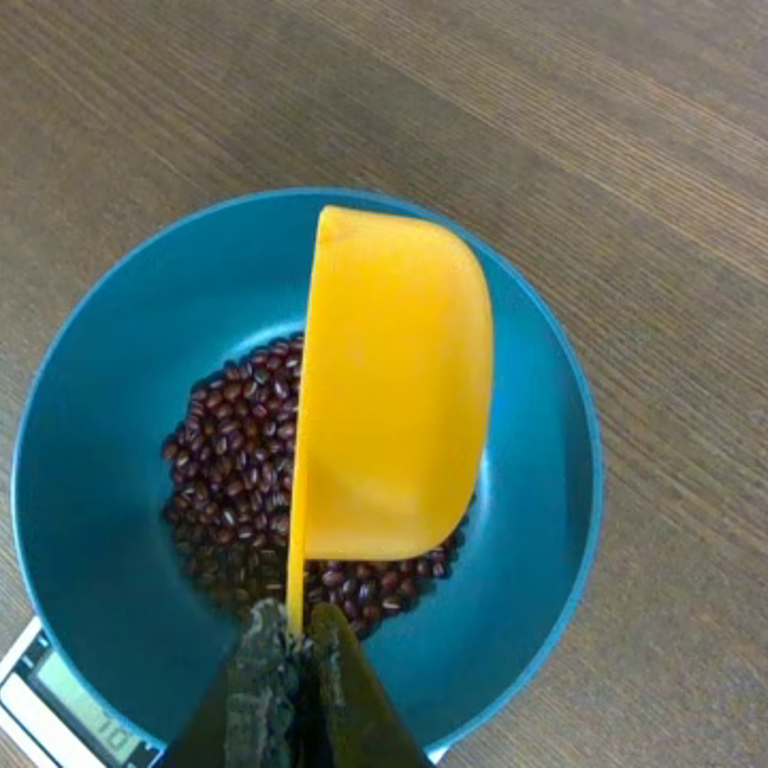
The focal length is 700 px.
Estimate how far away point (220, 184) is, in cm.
33.9
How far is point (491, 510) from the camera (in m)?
0.237
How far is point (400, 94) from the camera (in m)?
0.336
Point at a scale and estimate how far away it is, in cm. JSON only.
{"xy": [48, 713], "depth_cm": 27.1}
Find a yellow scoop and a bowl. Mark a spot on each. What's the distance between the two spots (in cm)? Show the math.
Yellow scoop: at (393, 402), depth ≈ 10.2 cm
Bowl: at (199, 297), depth ≈ 24.7 cm
Gap across the image ≈ 6.0 cm
Depth gap = 24.7 − 10.2 = 14.5 cm
Total distance = √(gap across the image² + depth gap²) = √(6.0² + 14.5²) = 15.7 cm
